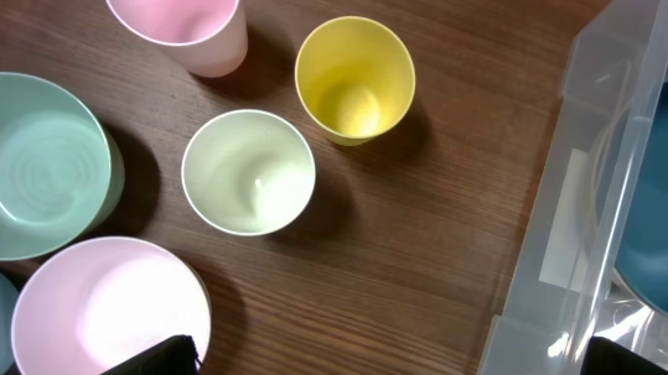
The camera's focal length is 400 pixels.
Measured at the fingertips, my distance to the yellow cup at (x=355, y=64) is 262 mm.
The arm brings its fingertips to the pink cup at (x=188, y=21) by translating the gripper 161 mm to the left, 70 mm up and 280 mm forward.
The off-center distance of the pale green cup at (x=60, y=167) from the gripper centerline is 250 mm to the left.
